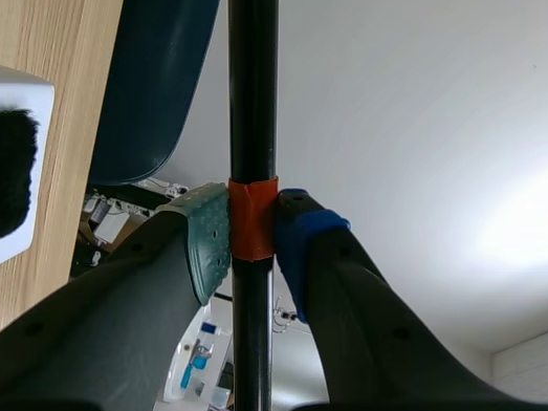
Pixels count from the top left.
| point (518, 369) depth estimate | 2.13 m |
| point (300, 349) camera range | 2.44 m |
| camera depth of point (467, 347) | 2.43 m |
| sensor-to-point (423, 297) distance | 2.11 m |
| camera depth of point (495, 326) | 2.12 m |
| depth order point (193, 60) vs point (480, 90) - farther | point (480, 90) |
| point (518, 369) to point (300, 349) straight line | 1.18 m |
